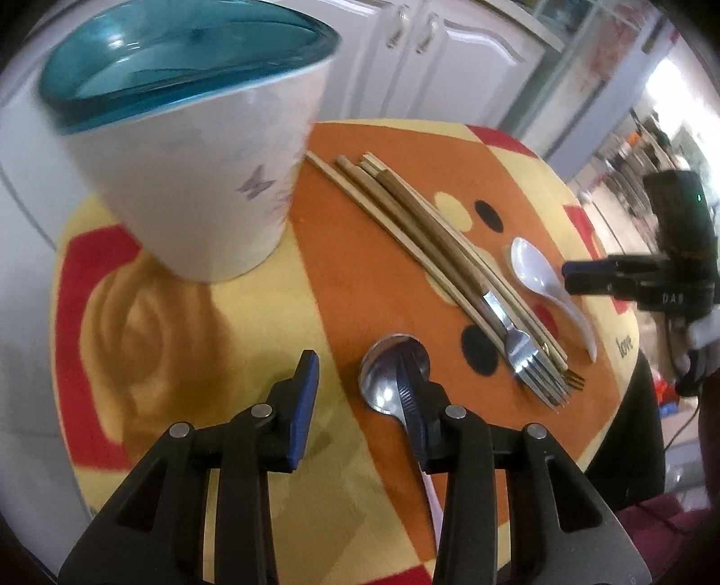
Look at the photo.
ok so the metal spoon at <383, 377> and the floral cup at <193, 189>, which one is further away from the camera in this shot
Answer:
the metal spoon
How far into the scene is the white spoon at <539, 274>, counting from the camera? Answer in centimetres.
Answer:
19.8 cm
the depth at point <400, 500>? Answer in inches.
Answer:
4.5 in
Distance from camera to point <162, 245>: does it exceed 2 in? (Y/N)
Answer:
Y
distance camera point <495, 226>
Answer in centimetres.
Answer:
22.0 cm
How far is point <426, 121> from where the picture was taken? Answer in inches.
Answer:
11.0 in
